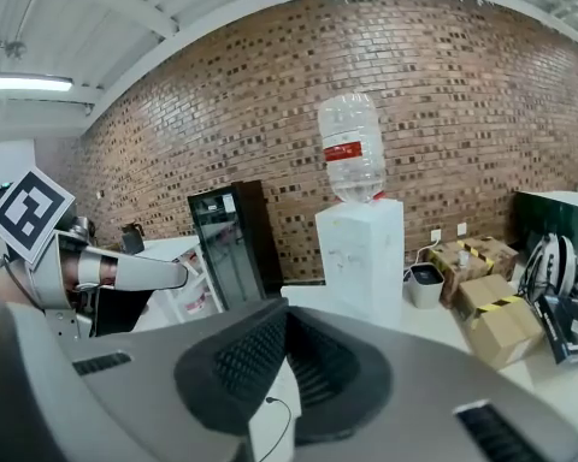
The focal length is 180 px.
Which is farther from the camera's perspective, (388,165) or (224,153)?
(224,153)

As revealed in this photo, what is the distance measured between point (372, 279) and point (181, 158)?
1.665 meters

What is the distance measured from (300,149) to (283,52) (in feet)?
2.414

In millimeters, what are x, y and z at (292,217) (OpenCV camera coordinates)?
(23, -104, 1359)

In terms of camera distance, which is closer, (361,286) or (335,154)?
(335,154)

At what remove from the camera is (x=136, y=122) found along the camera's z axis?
4.321 ft

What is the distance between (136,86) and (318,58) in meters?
1.851

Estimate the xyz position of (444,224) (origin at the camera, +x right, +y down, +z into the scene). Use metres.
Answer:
(1.179, -0.021, 1.129)

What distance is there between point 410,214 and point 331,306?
2.778ft

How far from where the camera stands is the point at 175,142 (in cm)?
131.8

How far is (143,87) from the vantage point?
1165 mm

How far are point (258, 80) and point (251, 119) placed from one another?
0.991ft

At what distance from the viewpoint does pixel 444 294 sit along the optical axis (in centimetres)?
96.0

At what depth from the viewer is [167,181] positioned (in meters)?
1.475

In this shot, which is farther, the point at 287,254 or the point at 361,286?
the point at 287,254

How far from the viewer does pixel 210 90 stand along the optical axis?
1.100 metres

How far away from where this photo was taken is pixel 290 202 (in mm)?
1320

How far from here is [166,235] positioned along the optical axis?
171.6 cm

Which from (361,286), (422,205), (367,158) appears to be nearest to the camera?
(367,158)

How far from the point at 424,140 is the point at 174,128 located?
199.1 centimetres

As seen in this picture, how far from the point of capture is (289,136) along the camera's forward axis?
1144 millimetres

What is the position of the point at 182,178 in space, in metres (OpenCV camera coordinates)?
(-0.958, -0.453, 1.432)

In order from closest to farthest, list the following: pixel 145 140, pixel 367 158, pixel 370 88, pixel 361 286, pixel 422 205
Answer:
pixel 367 158, pixel 361 286, pixel 370 88, pixel 422 205, pixel 145 140
